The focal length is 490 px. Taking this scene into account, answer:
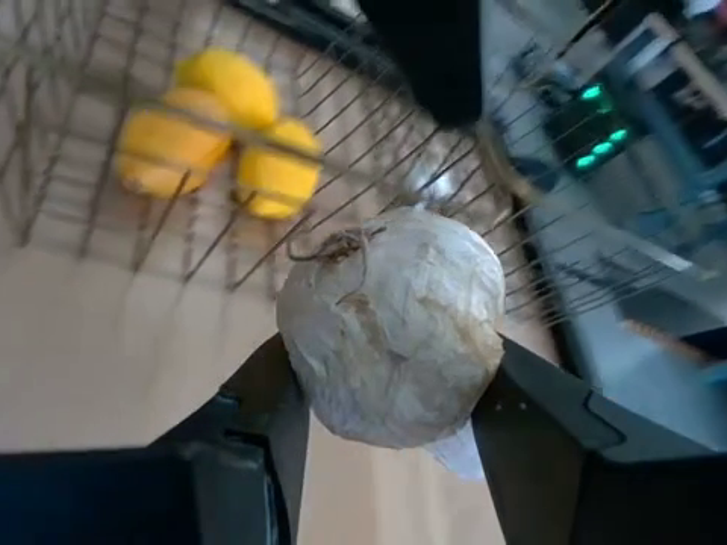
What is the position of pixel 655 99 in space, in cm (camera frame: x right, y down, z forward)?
(148.4, -88.5, 258.9)

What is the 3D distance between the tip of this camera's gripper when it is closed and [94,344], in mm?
154

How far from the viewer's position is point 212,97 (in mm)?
267

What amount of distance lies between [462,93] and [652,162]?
2.919 meters

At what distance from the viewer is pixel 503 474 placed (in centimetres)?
8.4

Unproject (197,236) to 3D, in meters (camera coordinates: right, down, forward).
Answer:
(-0.091, -0.019, 0.266)

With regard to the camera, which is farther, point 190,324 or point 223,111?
point 223,111

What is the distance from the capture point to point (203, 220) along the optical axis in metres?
0.275

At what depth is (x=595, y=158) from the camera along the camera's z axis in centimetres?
261.7

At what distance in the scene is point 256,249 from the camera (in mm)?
286

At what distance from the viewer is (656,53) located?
2567mm

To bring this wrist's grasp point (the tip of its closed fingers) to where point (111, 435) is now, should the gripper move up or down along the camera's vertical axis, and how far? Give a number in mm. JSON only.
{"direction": "down", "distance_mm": 47}

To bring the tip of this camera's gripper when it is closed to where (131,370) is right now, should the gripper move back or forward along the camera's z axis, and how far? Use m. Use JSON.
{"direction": "forward", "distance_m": 0.100}

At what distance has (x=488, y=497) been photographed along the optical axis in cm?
28.8

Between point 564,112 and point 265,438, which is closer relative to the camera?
point 265,438

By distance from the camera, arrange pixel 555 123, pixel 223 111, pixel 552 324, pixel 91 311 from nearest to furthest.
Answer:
pixel 91 311 → pixel 223 111 → pixel 552 324 → pixel 555 123

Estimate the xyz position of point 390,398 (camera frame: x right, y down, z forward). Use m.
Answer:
(0.004, 0.021, 0.082)

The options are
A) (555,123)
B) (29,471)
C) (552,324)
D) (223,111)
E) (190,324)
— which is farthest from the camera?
(555,123)

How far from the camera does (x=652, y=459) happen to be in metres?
0.057

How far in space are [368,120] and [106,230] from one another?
0.263 meters

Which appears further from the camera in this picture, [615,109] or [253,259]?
[615,109]

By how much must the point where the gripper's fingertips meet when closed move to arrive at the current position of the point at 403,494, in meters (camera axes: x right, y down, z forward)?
(0.016, 0.096, 0.146)

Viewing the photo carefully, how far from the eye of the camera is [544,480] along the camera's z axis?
0.229 feet

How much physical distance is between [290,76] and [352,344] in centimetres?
37.0

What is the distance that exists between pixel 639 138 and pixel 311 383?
2.982m

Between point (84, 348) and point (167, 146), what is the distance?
0.114 meters
